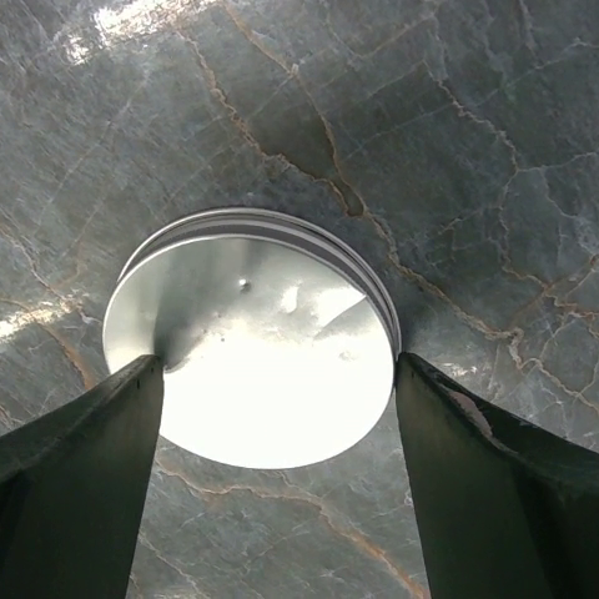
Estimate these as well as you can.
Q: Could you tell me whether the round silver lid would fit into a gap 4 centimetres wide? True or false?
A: False.
